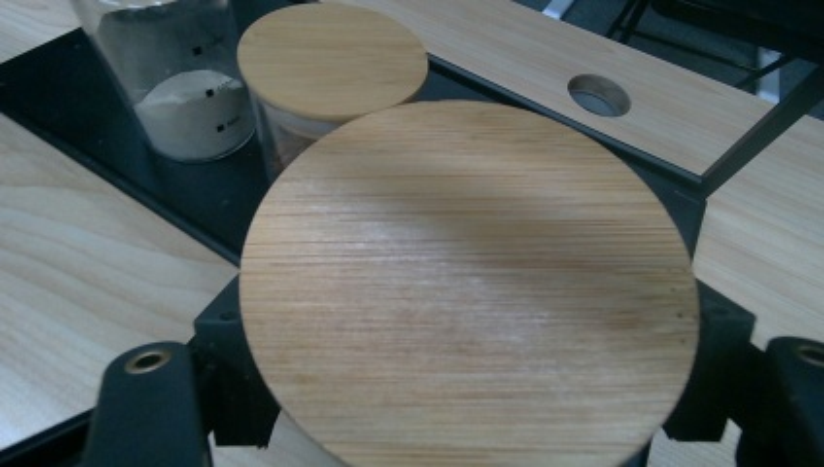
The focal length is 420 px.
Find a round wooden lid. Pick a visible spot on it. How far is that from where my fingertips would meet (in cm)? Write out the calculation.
Where the fingertips would meet: at (444, 258), depth: about 11.2 cm
Round wooden lid: at (467, 283), depth: about 5.6 cm
Forward = object depth - fingertip depth = 5.6 - 11.2 = -5.6 cm
Right of the fingertips: about -0.1 cm
Down from the fingertips: about 0.0 cm
Distance = sqrt(forward^2 + right^2 + down^2) = sqrt((-5.6)^2 + (-0.1)^2 + 0.0^2) = 5.6 cm
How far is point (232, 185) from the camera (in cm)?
21.9
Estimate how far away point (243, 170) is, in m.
0.225
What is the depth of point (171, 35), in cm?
16.9
